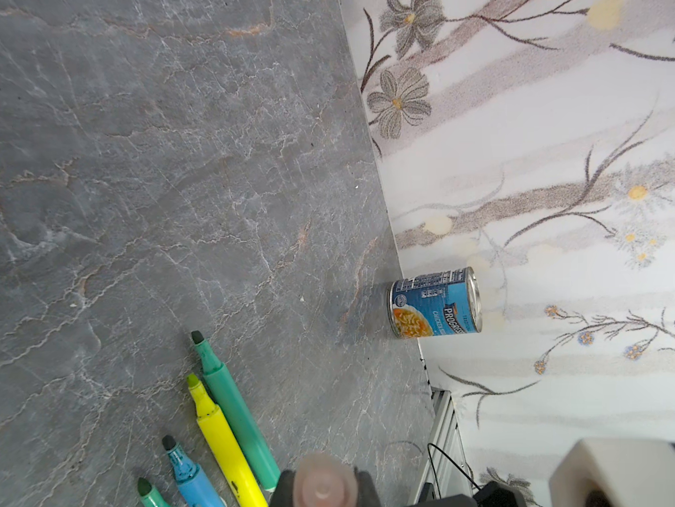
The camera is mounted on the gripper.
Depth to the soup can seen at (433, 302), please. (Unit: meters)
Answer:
0.440
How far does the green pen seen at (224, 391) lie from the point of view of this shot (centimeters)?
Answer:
21.2
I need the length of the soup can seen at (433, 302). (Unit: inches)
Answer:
4.6
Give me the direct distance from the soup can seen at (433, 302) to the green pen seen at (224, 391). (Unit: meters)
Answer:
0.311
